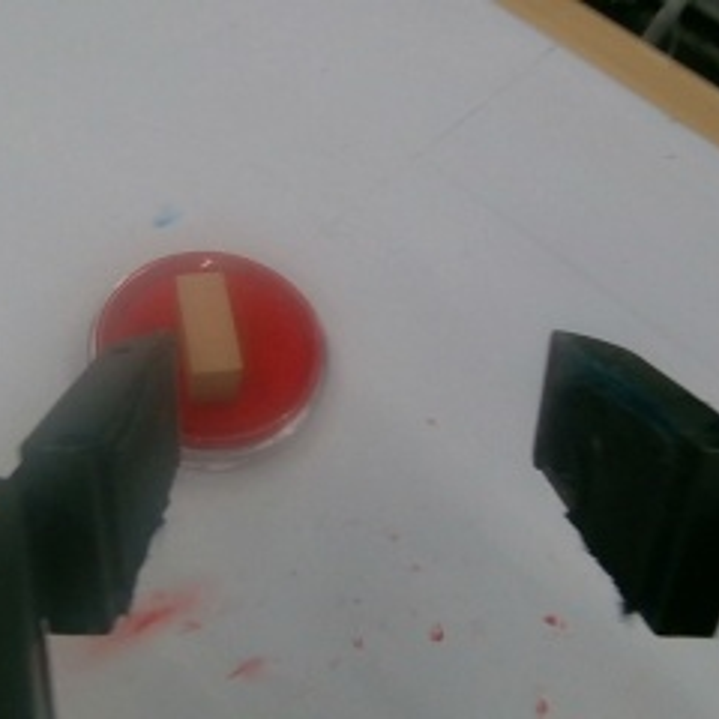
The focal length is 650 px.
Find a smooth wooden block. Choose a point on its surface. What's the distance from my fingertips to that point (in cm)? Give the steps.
Where the fingertips would meet: at (359, 397), depth ≈ 11.2 cm
Smooth wooden block: at (208, 334), depth ≈ 19.2 cm
Ahead = object depth − fingertip depth = 19.2 − 11.2 = 8.0 cm
Right of the fingertips ≈ -3.8 cm
Down from the fingertips ≈ -1.4 cm
Distance = √(ahead² + right² + down²) = √(8.0² + (-3.8)² + (-1.4)²) = 9.0 cm
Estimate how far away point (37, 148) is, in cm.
26.4
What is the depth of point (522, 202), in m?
0.305
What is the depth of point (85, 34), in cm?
30.5
